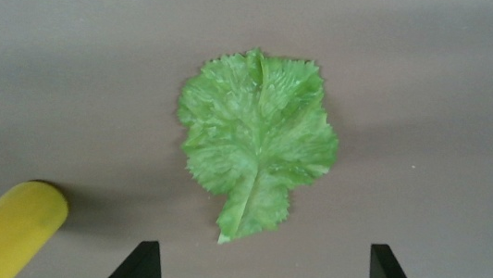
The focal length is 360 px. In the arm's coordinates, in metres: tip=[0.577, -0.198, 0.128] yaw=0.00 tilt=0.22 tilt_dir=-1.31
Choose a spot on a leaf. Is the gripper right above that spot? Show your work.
Leaf: at (262, 140)
Spot straight below the gripper: (267, 149)
Error right in the image ≈ -0.003 m
Error up in the image ≈ 0.007 m
Image right, in the arm's axes = (cos(yaw), sin(yaw)) = (cos(0.00), sin(0.00)) = (1.000, 0.000)
Image up, in the arm's axes = (-sin(yaw), cos(yaw)) = (0.000, 1.000)
Move = error right × image right + error up × image up = -0.003 × (1.000, 0.000) + 0.007 × (0.000, 1.000) = (-0.003, 0.007) m
Target = tip + move = (0.577, -0.198) + (-0.003, 0.007) = (0.574, -0.191) m
Length of the move = √((-0.003)² + 0.007²) = 0.008 m
Lined up (within 0.02 m)? 0.008 < 0.02, so yes
